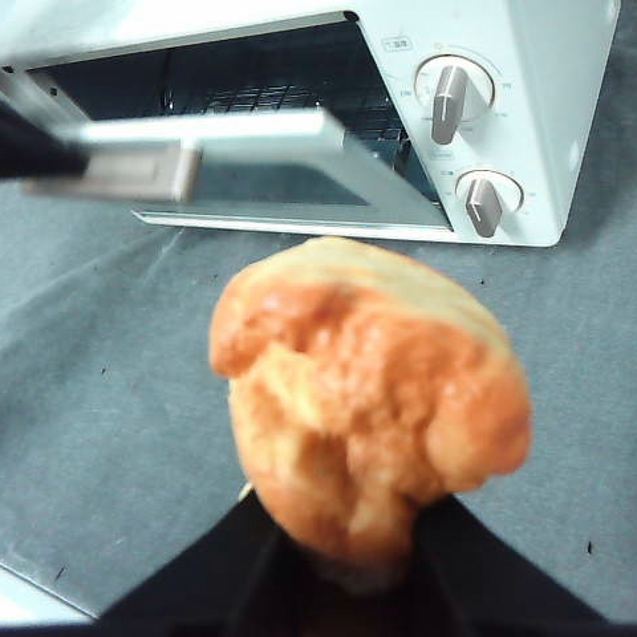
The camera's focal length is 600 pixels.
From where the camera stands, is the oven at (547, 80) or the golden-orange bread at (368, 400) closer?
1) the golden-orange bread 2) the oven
1) the golden-orange bread
